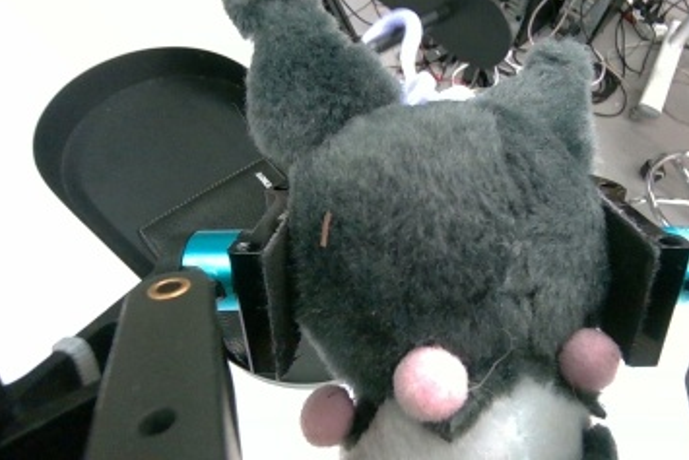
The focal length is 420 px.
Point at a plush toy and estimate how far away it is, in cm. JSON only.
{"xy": [445, 222], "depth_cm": 7.3}
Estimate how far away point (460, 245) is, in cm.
7.2
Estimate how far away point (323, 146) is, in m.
0.084
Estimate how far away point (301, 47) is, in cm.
8.5
